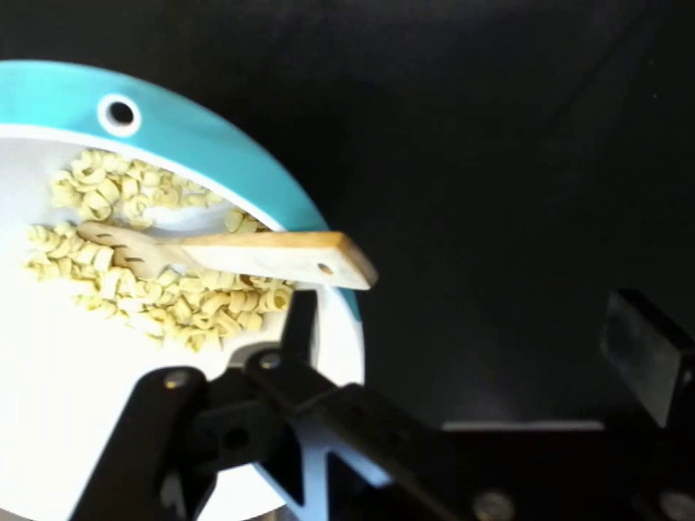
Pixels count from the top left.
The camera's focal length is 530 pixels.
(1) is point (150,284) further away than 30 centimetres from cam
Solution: Yes.
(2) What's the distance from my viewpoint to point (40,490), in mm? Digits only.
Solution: 366
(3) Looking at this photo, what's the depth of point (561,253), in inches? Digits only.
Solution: 16.0
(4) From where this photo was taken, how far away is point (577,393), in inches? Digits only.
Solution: 19.7
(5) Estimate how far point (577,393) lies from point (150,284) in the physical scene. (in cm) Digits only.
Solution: 39.6
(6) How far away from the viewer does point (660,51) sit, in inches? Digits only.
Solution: 12.7
